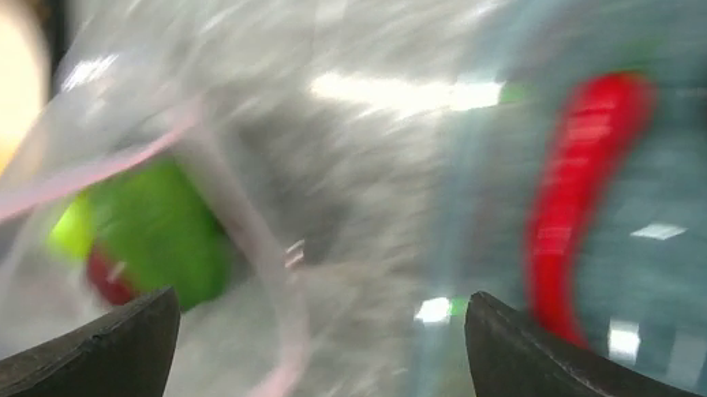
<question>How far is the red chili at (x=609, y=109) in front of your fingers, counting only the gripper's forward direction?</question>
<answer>The red chili at (x=609, y=109): 5.1 inches.</answer>
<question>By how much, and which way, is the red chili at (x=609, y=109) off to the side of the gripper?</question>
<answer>For the red chili at (x=609, y=109): 5.3 inches right.</answer>
